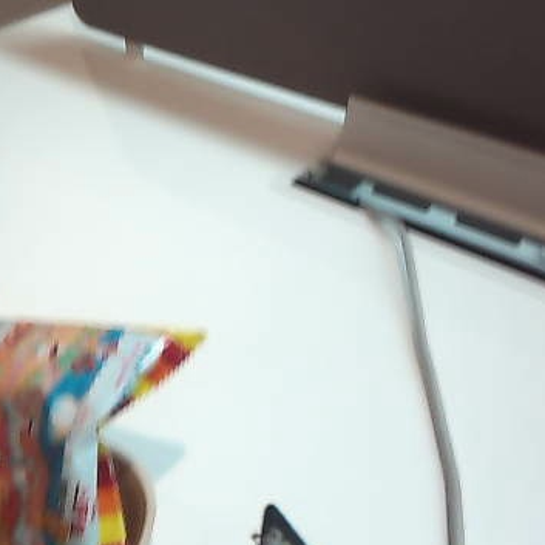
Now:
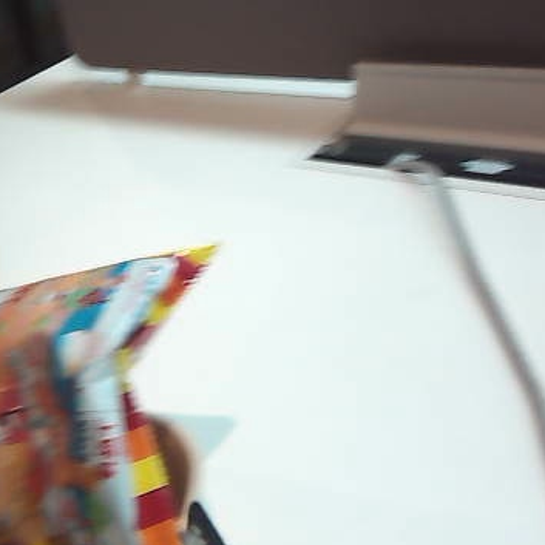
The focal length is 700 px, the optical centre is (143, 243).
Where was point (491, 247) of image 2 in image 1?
[436, 317]
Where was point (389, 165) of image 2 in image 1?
[363, 209]
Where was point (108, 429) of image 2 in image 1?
[84, 494]
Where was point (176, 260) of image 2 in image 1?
[166, 342]
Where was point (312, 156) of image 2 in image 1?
[296, 182]
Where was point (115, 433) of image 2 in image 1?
[88, 498]
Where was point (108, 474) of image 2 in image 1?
[78, 533]
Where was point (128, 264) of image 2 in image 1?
[120, 334]
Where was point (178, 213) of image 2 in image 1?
[158, 217]
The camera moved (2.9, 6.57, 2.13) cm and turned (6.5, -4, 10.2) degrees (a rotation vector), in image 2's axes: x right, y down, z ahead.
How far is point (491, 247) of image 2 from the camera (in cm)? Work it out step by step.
Same point in image 1: (436, 317)
Lens distortion: small
Without the rotation = (436, 317) rotated by (-6.5, 4, -10.2) degrees = (516, 341)
Parallax in y = 341 − 247 = 94 px
Pixels from centre = 341 − 243 = 98 px
Depth = (focal length × move down − pixels from centre × move ahead) / parallax = (700 × 6.57 − 98 × 2.13) / 94 = (4599 − 208.74) / 94 = 4390.26 / 94 = 46.7 cm
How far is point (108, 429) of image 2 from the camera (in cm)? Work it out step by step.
Same point in image 1: (84, 494)
Lens distortion: small
Without the rotation = (84, 494) rotated by (-6.5, 4, -10.2) degrees = (186, 590)
Parallax in y = 590 − 429 = 161 px
Pixels from centre = 590 − 243 = 347 px
Depth = (focal length × move down − pixels from centre × move ahead) / parallax = (700 × 6.57 − 347 × 2.13) / 161 = (4599 − 739.11) / 161 = 3859.89 / 161 = 24.0 cm
